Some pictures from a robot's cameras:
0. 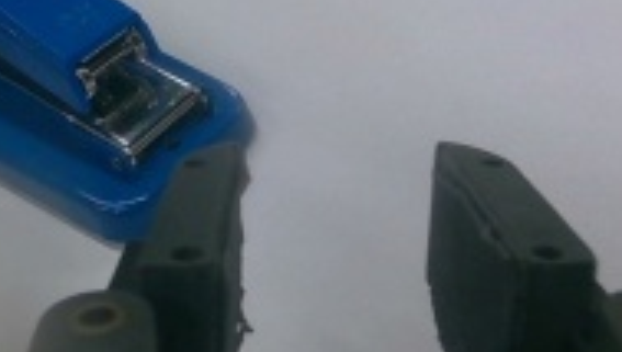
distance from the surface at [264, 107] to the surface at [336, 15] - 4.4 cm
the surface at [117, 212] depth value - 15.5 cm
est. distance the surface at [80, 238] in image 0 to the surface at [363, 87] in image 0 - 8.2 cm
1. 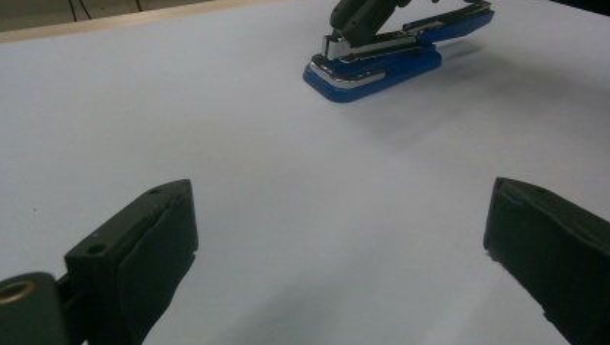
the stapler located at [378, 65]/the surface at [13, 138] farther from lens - The stapler located at [378, 65]
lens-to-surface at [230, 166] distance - 19.8 cm
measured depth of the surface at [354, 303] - 14.2 cm
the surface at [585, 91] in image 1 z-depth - 29.0 cm
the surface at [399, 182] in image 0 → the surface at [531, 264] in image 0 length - 10.0 cm
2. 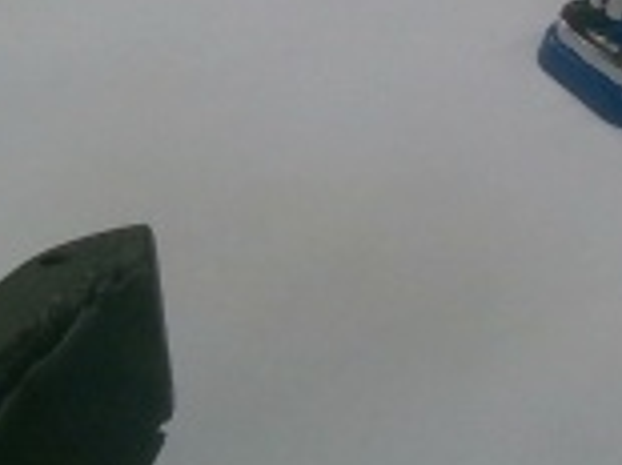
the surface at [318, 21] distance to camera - 30.4 cm
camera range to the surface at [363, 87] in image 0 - 19.2 cm
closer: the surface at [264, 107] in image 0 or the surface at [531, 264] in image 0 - The surface at [531, 264] in image 0
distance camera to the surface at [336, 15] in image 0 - 21.4 cm
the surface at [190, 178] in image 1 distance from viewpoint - 19.0 cm
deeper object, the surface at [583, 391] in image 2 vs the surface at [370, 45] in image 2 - The surface at [370, 45] in image 2
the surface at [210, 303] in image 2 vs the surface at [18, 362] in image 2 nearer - The surface at [18, 362] in image 2
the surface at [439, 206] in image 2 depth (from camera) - 22.7 cm
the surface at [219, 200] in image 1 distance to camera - 17.9 cm
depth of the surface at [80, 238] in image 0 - 16.3 cm
